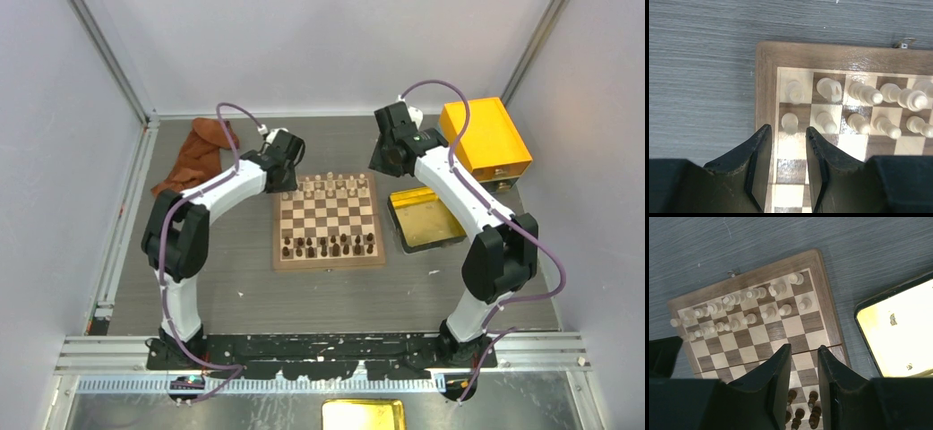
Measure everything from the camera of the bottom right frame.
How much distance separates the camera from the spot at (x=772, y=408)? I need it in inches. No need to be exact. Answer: It's 3 in away.
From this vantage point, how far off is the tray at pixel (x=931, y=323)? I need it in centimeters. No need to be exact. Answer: Close to 26 cm.
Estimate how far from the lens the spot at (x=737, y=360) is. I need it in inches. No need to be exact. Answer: Depth: 14 in.
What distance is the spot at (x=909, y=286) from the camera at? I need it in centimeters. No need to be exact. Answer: Roughly 23 cm from the viewpoint.
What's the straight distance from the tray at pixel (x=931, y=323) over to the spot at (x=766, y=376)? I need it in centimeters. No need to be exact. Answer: About 28 cm.
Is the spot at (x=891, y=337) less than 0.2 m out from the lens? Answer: no
